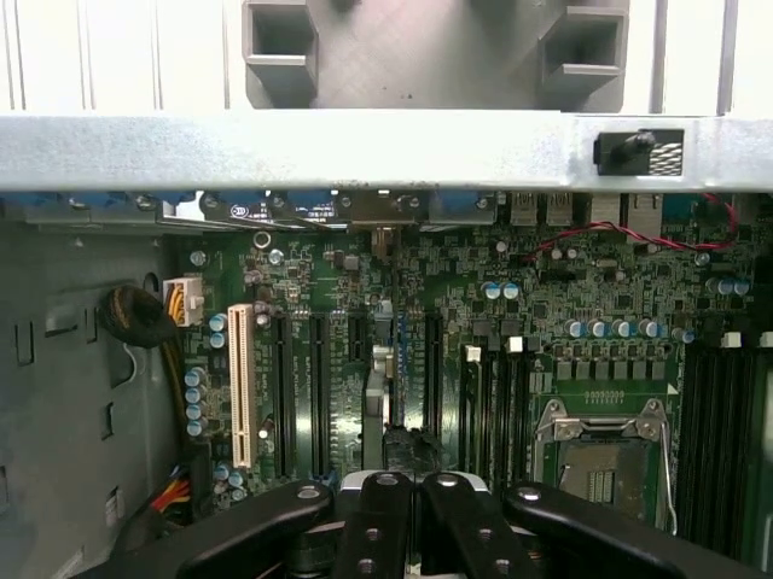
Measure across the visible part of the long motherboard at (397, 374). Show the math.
Actual span ≈ 27.0 cm
Opposite edges: (187, 373), (683, 376)
Span in the image = √((683 − 187)² + (376 − 373)²) = 496 px
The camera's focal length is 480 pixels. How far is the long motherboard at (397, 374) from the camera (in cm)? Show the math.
Distance from the camera = focal length × actual span / span in the image = 480 × 27.0 / 496 = 26.1 cm
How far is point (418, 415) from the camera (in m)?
0.26
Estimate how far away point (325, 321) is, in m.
0.26
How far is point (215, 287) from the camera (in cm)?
25.4
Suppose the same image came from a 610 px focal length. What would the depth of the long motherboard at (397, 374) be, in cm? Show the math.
Distance from the camera = focal length × actual span / span in the image = 610 × 27.0 / 496 = 33.2 cm
